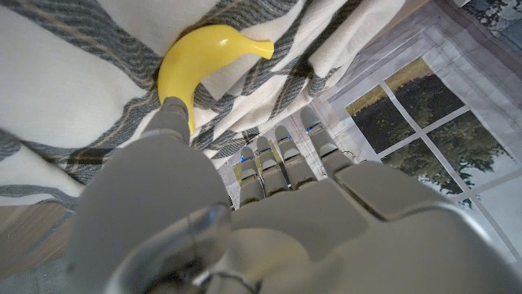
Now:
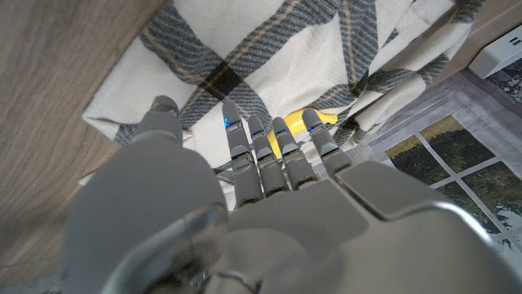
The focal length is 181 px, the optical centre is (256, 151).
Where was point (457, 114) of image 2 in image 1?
[427, 56]
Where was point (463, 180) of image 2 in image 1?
[429, 136]
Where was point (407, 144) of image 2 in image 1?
[370, 98]
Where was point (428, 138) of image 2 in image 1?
[394, 88]
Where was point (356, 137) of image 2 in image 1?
[310, 88]
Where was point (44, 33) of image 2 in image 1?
out of view
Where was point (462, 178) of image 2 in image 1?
[428, 134]
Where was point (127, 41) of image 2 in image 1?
out of view
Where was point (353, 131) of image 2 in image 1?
[307, 79]
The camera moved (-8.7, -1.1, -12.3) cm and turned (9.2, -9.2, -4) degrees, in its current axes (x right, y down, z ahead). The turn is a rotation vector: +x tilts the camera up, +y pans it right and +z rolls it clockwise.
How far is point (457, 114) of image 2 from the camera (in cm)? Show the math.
In image 1: (427, 56)
Lens distortion: small, but non-square pixels can throw off triangulation
Depth by eye ~ 45.6 cm
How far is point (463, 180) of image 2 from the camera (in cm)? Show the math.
In image 1: (429, 136)
Lens distortion: small
Without the rotation = (429, 136) rotated by (-9.2, 9.2, 4) degrees = (496, 181)
Parallax in x = 496 - 463 = 33 px
Pixels from centre = 496 - 256 = 240 px
Depth = (focal length * move right - pixels from centre * move ahead) / parallax = (181 * (-8.7) - 240 * (-12.3)) / 33 = (-1574.7 - (-2952)) / 33 = 1377.3 / 33 = 41.7 cm
